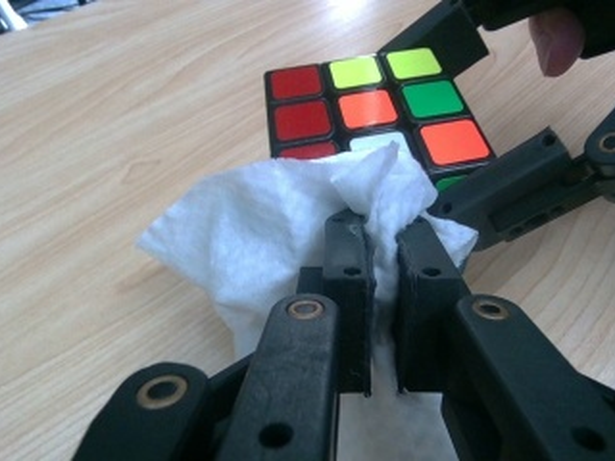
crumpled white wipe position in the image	(264, 225)
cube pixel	(369, 106)
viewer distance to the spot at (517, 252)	17.5 cm
